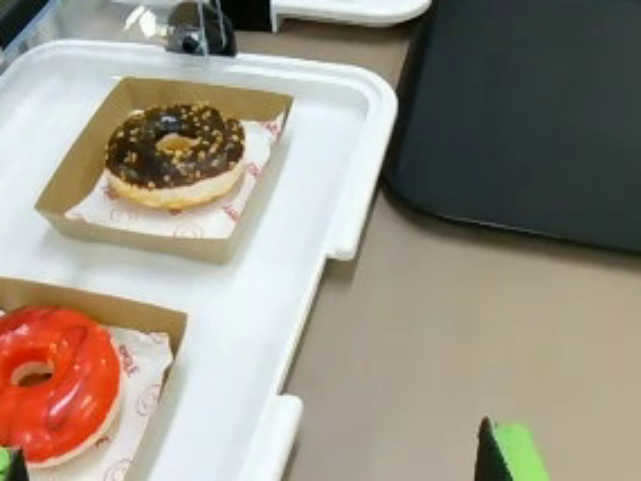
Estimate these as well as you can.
lens-to-red donut at 34,380 distance (cm): 40
point 329,66 depth beyond point 340,441 (cm): 18
point 432,70 z-depth (cm): 62
farther from lens, point 203,203 or point 430,50: point 430,50
closer one (point 464,466, point 387,122): point 464,466
